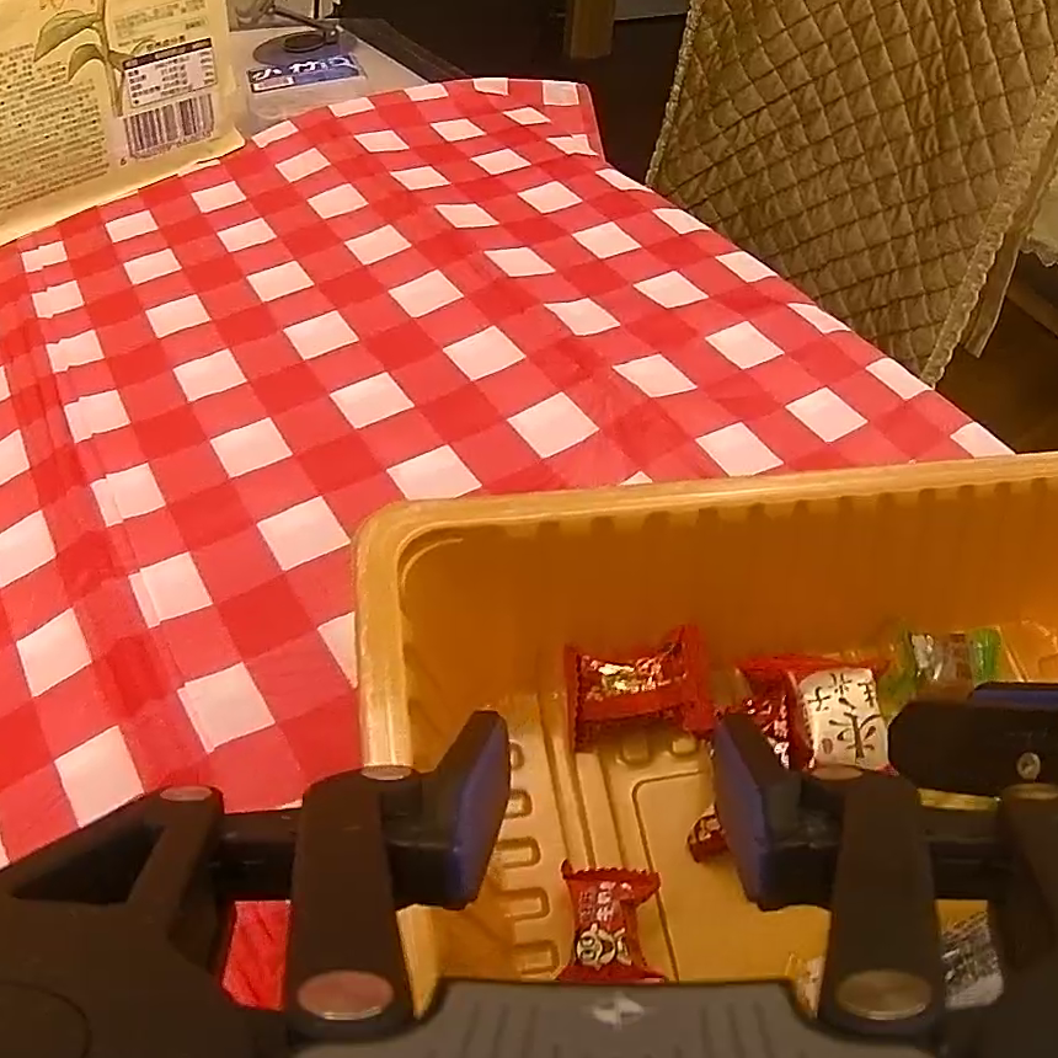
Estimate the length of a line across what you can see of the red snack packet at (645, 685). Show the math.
True span ≈ 4.2 cm
Edges: (573, 694), (706, 678)
Span in the image = √((706 - 573)² + (694 - 678)²) = 134 px
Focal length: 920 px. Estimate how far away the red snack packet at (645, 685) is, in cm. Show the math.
Distance = focal length · true span / span in the image = 920 · 4.2 / 134 = 28.8 cm
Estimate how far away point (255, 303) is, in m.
0.420
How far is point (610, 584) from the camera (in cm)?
27.3
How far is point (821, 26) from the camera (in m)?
0.782
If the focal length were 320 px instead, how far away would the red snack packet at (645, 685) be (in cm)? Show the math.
Distance = focal length · true span / span in the image = 320 · 4.2 / 134 = 10.0 cm
